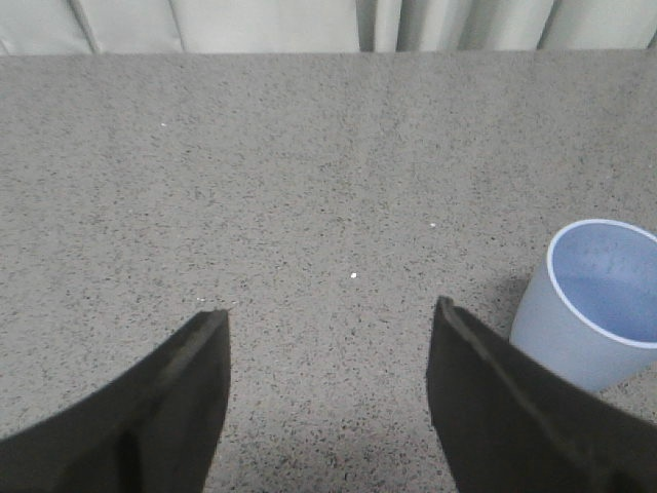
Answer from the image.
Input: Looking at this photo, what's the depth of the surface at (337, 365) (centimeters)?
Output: Around 33.6 cm.
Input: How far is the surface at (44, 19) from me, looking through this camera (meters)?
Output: Around 0.503 m.
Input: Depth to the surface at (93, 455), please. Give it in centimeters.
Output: Around 6.2 cm.
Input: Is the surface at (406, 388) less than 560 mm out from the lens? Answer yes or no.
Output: Yes.
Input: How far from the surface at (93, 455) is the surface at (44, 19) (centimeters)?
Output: Around 55.8 cm.
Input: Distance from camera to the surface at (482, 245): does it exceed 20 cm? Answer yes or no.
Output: Yes.
